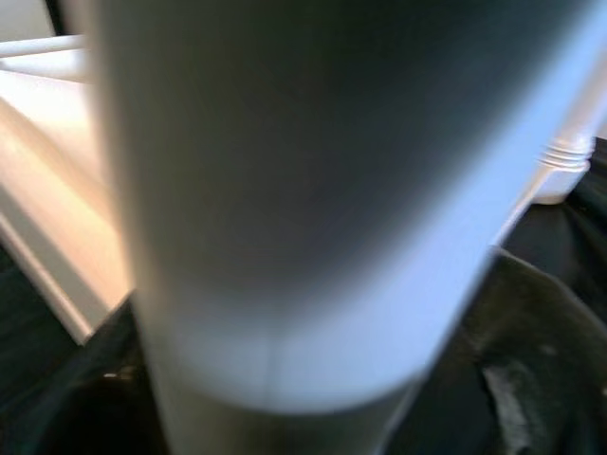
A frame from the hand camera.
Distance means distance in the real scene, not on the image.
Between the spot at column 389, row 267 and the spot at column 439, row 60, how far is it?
4.4 cm
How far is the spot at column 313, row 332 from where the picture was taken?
6.7 cm
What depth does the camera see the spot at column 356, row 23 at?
7.6 cm
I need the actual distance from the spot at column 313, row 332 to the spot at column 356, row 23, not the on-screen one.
6.1 cm
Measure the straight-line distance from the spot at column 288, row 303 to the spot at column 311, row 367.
1.4 cm
